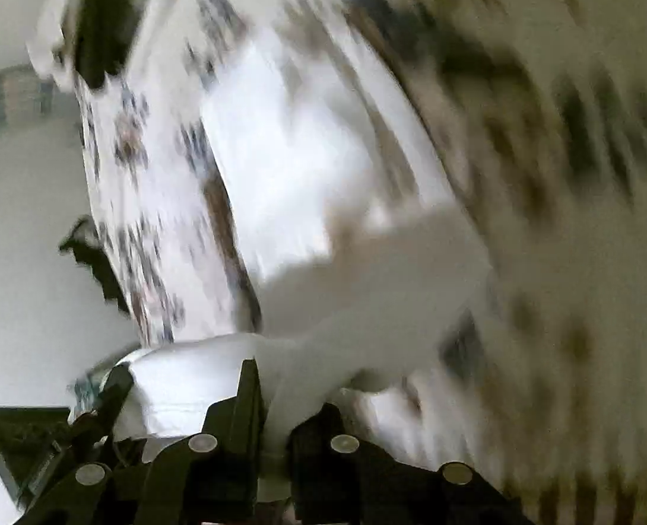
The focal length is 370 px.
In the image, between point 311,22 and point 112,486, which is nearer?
point 112,486

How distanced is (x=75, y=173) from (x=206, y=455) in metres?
2.364

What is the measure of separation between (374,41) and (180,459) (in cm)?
25.4

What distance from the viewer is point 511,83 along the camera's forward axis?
0.160 meters

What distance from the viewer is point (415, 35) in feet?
0.630

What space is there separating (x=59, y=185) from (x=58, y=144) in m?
0.308

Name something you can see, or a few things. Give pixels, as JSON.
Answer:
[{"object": "white garment", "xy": [369, 284]}, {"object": "bed", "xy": [151, 231]}]

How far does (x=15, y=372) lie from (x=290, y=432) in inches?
78.97

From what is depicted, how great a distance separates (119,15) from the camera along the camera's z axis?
408mm

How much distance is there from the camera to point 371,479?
0.212 ft

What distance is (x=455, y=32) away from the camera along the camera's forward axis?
0.172m

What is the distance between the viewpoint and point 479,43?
0.164 metres

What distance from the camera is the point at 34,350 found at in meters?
1.393

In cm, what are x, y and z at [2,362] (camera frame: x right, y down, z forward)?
(-159.0, 49.3, 125.5)

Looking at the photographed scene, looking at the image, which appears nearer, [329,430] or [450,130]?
[329,430]

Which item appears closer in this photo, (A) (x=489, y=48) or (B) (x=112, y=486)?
(B) (x=112, y=486)

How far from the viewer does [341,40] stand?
0.235 meters

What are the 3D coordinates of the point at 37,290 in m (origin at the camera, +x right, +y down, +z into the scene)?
(-1.493, 0.132, 1.487)
